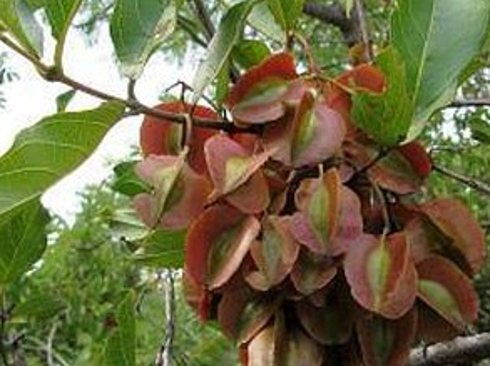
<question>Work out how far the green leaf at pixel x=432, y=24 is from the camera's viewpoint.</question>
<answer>roughly 58.5cm</answer>
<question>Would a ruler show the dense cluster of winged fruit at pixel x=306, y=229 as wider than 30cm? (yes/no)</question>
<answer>no</answer>
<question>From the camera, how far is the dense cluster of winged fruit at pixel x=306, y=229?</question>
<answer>roughly 56.5cm</answer>
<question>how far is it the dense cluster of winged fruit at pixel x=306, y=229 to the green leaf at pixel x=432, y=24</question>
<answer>roughly 8.7cm</answer>
